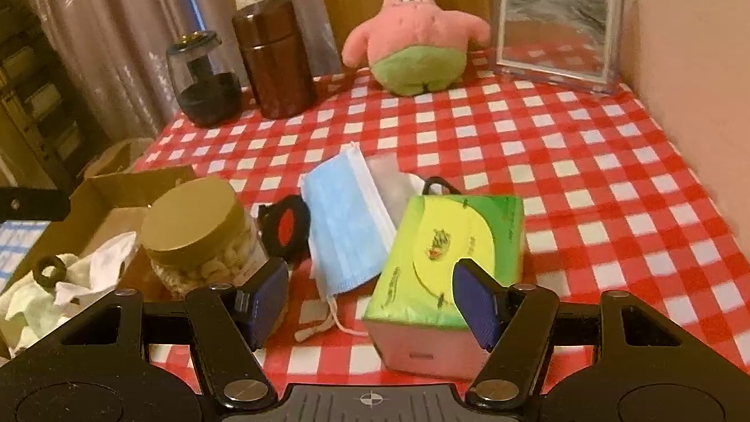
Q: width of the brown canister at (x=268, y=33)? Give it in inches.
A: 4.1 in
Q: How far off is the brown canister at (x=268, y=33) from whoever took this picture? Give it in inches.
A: 25.5 in
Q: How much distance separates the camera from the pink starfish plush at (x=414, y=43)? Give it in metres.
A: 0.617 m
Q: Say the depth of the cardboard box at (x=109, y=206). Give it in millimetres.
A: 586 mm
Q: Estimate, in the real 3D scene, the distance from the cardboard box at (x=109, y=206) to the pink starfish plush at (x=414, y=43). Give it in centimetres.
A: 54.0 cm
